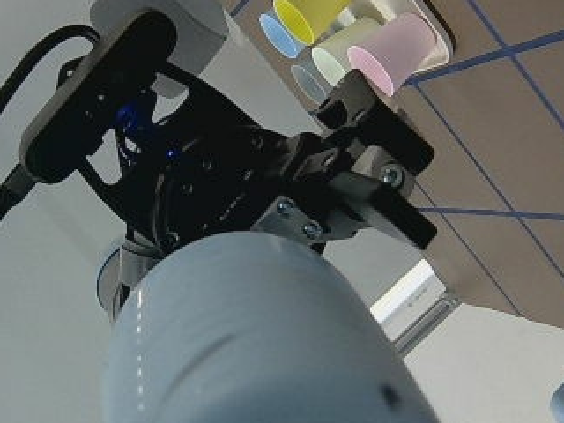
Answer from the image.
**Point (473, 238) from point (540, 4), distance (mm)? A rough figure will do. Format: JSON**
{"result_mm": 654}

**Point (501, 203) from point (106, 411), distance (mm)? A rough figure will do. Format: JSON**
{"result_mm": 1081}

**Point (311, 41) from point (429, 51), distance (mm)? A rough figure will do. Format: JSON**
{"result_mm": 164}

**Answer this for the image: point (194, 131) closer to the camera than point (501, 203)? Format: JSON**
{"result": true}

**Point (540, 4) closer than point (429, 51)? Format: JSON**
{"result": true}

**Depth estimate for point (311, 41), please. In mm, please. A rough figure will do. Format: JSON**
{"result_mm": 1072}

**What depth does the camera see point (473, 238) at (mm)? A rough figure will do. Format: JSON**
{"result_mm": 1392}

